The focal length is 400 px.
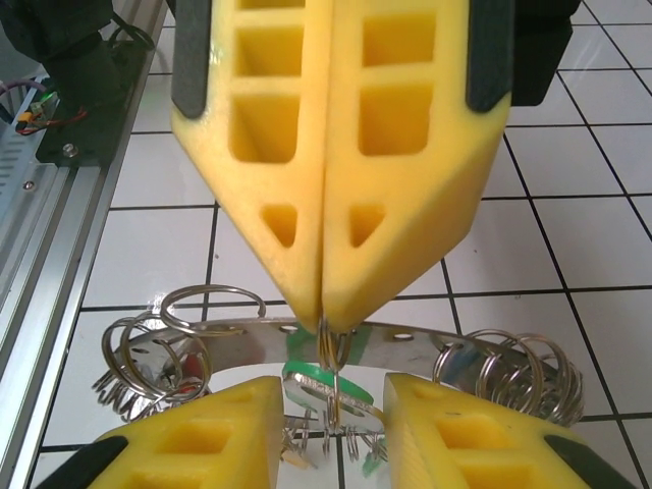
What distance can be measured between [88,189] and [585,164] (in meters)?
0.497

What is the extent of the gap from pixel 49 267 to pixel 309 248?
361 mm

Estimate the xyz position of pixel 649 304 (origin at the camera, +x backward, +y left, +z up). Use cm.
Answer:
(-33.2, -27.0, -4.6)

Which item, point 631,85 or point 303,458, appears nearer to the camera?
point 303,458

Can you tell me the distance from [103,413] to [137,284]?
9.9cm

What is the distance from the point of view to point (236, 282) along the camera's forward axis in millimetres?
332

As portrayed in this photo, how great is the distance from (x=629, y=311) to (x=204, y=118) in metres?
0.385

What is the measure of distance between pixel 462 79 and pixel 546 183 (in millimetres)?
400

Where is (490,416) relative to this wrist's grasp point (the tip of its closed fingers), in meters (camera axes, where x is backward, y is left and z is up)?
(0.024, -0.026, 0.005)

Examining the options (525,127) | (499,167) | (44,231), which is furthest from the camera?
(525,127)

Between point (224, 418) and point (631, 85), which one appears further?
point (631, 85)

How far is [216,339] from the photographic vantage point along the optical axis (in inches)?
4.32

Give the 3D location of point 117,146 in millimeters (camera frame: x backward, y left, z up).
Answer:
(-409, 213, 105)

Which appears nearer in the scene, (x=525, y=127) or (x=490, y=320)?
(x=490, y=320)

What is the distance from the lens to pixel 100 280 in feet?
1.081

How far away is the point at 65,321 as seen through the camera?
31.1 centimetres

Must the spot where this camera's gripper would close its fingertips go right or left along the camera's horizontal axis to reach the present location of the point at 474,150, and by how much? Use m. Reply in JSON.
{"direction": "right", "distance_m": 0.018}

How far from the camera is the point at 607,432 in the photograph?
10.98 inches

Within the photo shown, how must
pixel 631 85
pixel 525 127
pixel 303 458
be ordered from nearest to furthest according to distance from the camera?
pixel 303 458 → pixel 525 127 → pixel 631 85

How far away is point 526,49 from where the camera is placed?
0.329 ft

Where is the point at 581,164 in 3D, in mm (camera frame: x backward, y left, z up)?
(-414, -265, 87)

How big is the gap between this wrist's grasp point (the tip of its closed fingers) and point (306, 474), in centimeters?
20.3

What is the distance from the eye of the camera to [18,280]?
32.8 centimetres

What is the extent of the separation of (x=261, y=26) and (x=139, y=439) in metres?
0.068

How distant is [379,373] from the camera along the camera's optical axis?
0.972 feet

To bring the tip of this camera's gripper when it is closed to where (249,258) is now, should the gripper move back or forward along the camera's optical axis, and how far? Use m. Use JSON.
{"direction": "forward", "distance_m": 0.251}

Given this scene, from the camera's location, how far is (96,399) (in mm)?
282
